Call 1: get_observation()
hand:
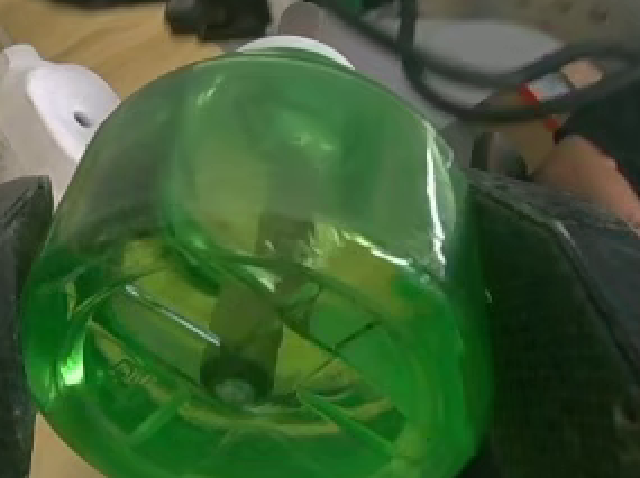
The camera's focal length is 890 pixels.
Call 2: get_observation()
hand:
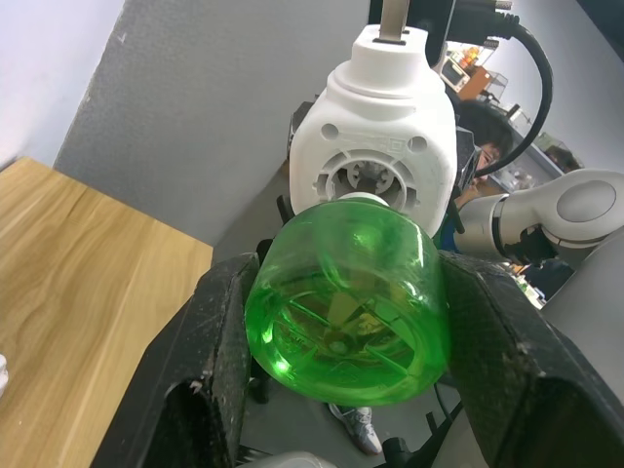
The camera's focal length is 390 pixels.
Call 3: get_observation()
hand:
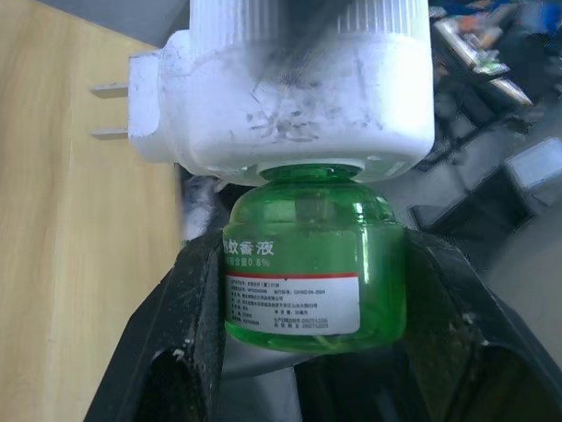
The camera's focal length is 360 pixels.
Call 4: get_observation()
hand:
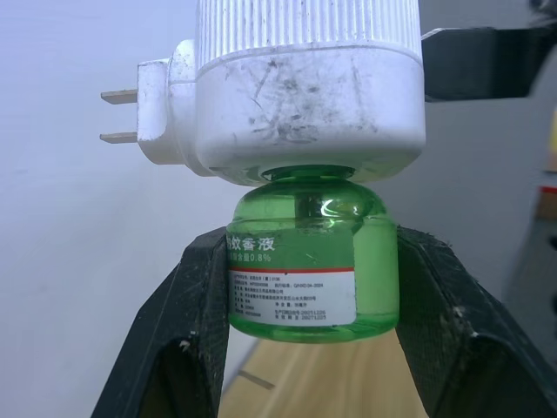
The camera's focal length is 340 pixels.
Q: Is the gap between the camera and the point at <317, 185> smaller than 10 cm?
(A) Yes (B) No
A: (A)
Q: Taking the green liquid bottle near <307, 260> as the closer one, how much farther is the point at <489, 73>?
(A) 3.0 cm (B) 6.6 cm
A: (B)
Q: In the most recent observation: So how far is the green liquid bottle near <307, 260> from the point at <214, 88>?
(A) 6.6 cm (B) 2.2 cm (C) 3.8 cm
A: (C)
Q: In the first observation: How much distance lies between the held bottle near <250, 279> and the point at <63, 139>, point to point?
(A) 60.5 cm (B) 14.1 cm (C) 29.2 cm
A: (C)
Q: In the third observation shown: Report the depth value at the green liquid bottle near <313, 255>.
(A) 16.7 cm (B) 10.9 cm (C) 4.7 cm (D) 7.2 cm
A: (D)
